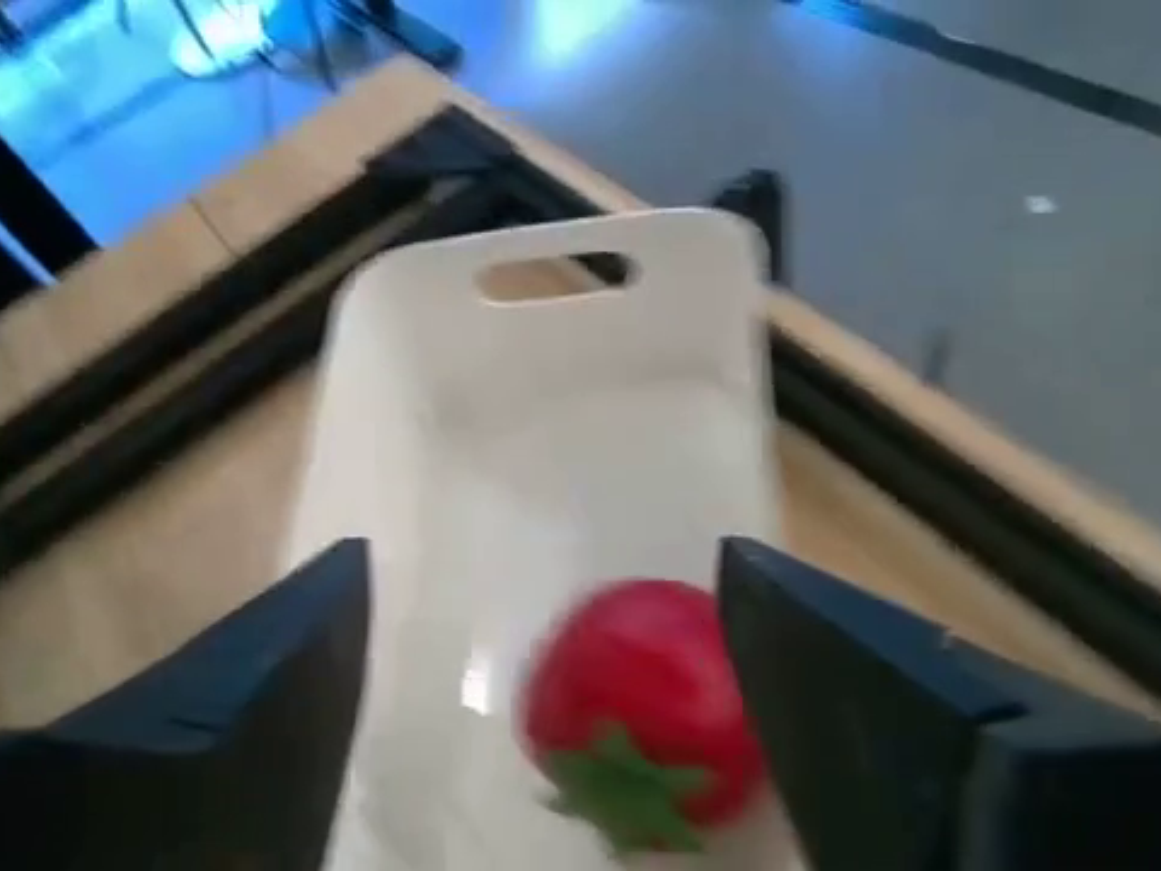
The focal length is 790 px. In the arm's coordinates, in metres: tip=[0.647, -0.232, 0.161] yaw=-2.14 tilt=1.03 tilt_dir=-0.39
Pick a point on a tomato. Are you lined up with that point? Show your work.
Tomato: pixel (642, 741)
Going straight down, the gripper lands at: (646, 746)
Gap right in the image ≈ -0.001 m
Gap up in the image ≈ 0.001 m
Image right, in the arm's axes = (cos(yaw), sin(yaw)) = (cos(-2.14), sin(-2.14)) = (-0.539, -0.842)
Image up, in the arm's axes = (-sin(yaw), cos(yaw)) = (0.842, -0.539)
Move = gap right · image right + gap up · image up = -0.001 · (-0.539, -0.842) + 0.001 · (0.842, -0.539) = (0.001, 0.000) m
Target = tip + move = (0.647, -0.232) + (0.001, 0.000) = (0.648, -0.232) m
Length of the move = √(0.001² + 0.000²) = 0.001 m
Lined up (within 0.02 m)? 0.001 < 0.02, so yes
